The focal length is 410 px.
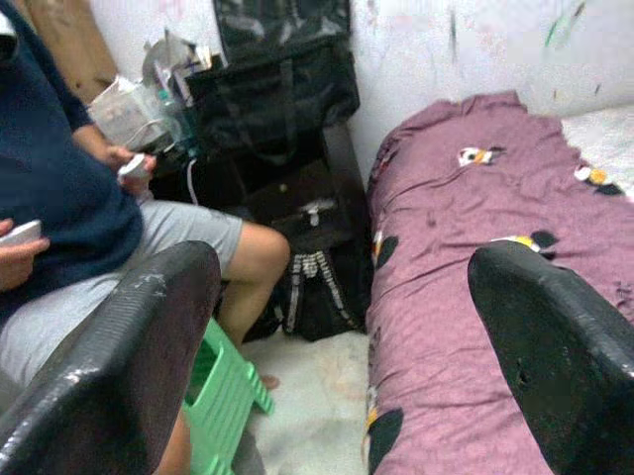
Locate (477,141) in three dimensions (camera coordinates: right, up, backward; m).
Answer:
(0.446, 0.272, -1.128)

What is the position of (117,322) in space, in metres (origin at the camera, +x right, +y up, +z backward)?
(-0.031, -0.013, -0.061)

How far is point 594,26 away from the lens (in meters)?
1.139

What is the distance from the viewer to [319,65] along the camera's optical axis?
96.6cm

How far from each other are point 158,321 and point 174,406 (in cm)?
2.1

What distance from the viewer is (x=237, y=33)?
128.7cm

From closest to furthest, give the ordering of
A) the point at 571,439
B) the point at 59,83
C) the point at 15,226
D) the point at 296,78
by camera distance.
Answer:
the point at 571,439, the point at 15,226, the point at 59,83, the point at 296,78

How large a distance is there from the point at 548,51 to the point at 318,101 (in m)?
0.742

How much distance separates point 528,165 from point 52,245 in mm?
1002

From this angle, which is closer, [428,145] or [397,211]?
[397,211]

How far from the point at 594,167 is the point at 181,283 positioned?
3.539ft

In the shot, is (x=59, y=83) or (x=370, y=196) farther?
(x=370, y=196)

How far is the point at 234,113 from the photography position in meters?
1.042

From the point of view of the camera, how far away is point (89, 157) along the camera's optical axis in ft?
2.441

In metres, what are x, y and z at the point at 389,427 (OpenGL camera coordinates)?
(0.088, -0.238, -0.502)

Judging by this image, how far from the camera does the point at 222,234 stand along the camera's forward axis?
2.888ft

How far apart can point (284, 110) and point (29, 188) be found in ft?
1.907

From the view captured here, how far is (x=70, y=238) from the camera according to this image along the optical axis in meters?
0.664

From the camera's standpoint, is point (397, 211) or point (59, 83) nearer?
point (59, 83)

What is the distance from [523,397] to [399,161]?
45.06 inches

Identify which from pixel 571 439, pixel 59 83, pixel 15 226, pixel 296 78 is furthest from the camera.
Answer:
pixel 296 78

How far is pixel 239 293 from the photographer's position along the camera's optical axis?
965 mm

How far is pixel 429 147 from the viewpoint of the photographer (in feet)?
3.790
